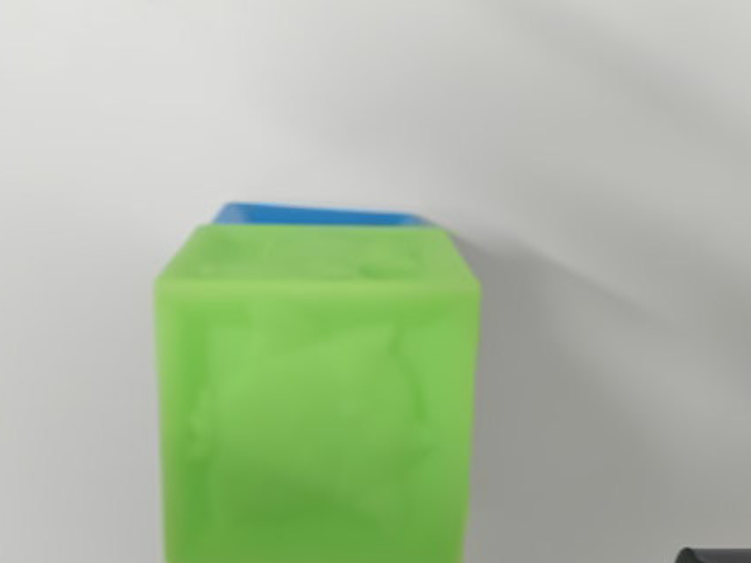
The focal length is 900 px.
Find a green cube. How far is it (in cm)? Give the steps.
Location: (315, 346)
Opposite edges: (161, 398), (473, 402)
Size in pixels = sqrt((473 - 161)^2 + (402 - 398)^2) = 312 px
Real size: about 5.3 cm
Distance from the camera = focal length * real size / size in pixels = 900 * 5.3 / 312 = 15.3 cm
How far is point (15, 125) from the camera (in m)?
0.238
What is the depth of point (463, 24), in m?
0.231
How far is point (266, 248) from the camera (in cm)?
17.8
